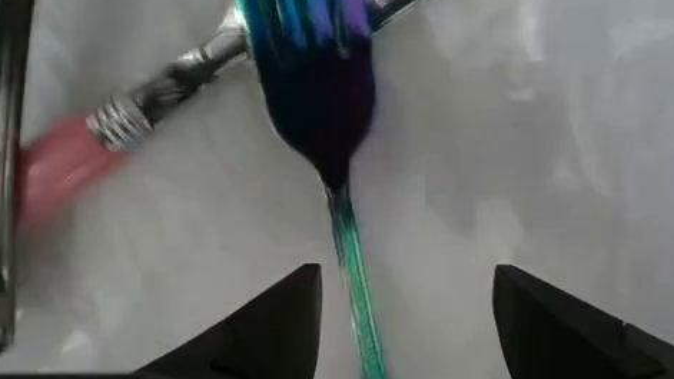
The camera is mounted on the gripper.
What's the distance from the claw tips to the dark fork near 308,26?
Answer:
6.3 centimeters
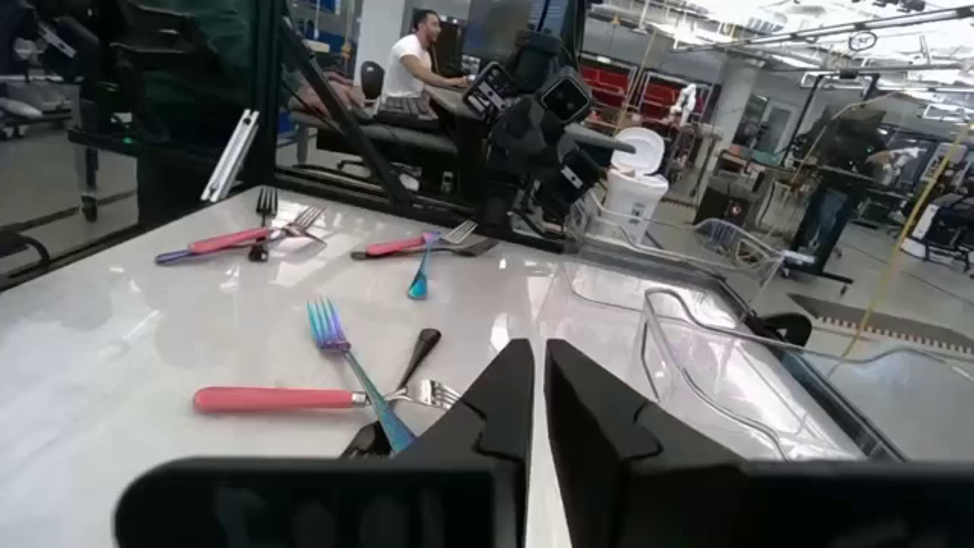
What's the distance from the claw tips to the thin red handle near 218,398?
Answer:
27.9 centimeters
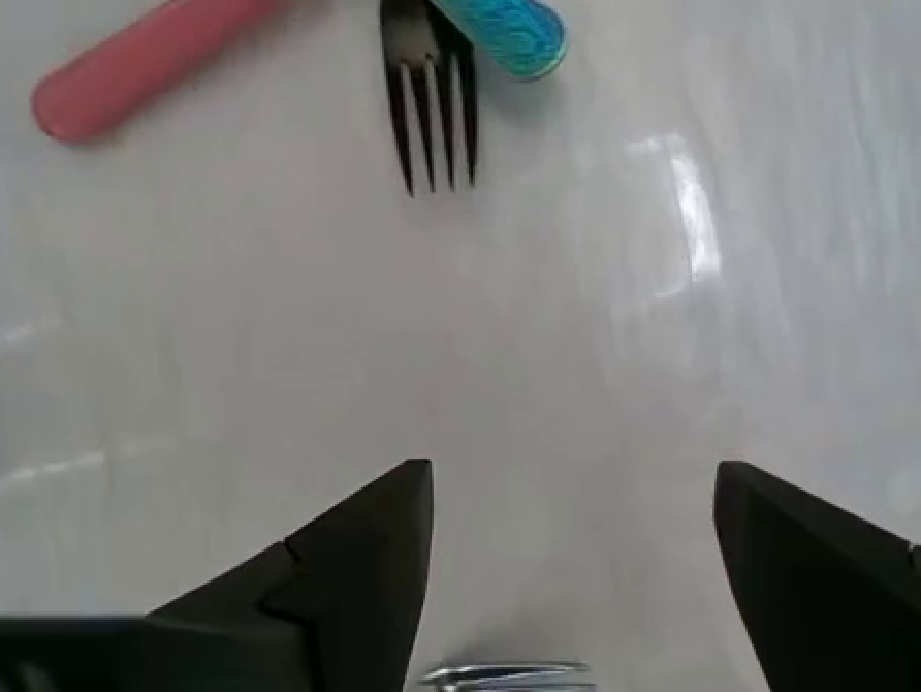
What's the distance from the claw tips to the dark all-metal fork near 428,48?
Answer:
14.2 centimeters
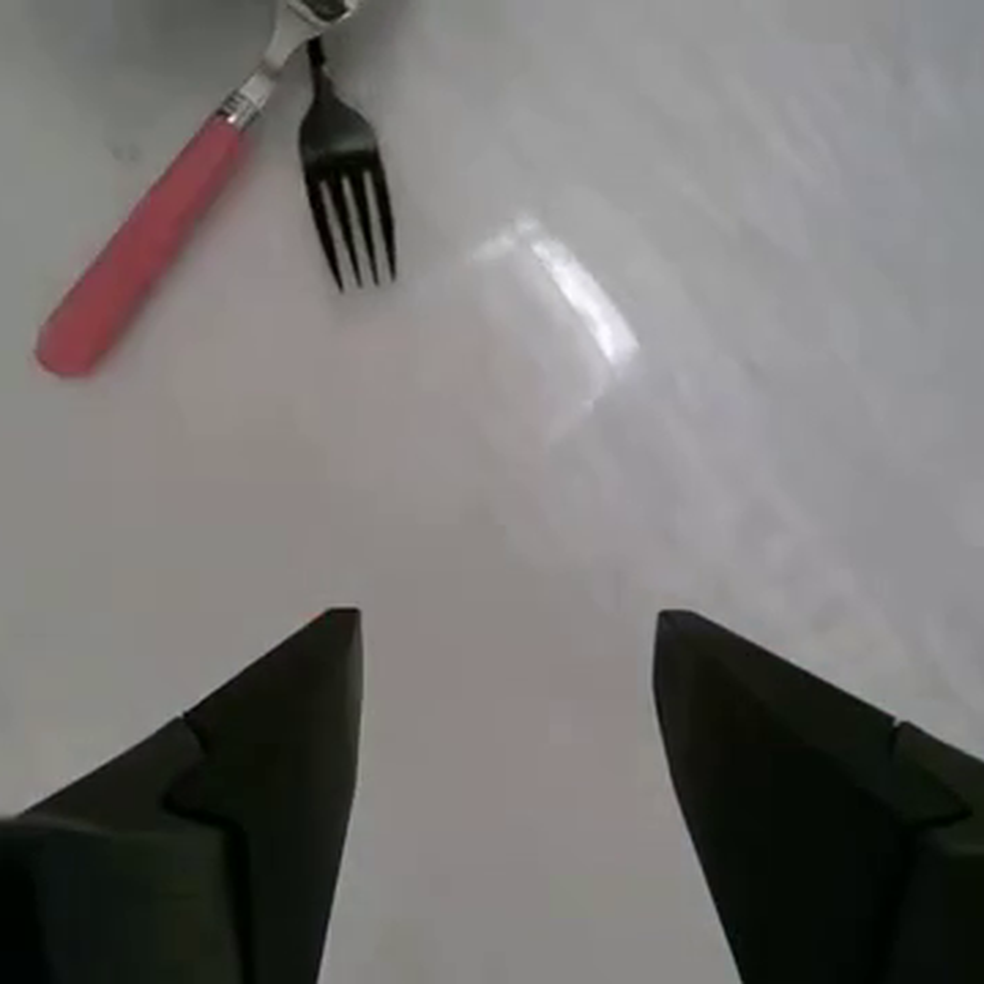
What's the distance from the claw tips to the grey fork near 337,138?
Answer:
21.6 centimeters
